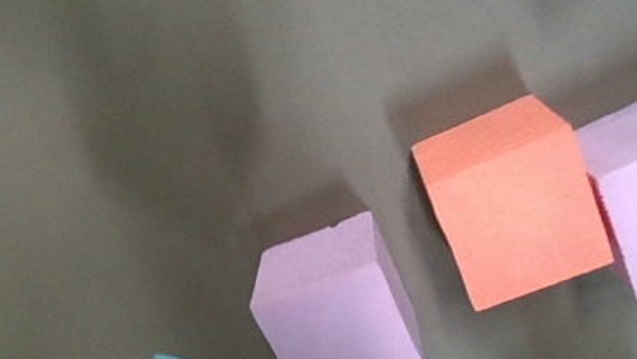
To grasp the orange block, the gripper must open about 57 millimetres.
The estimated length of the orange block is 82 millimetres.
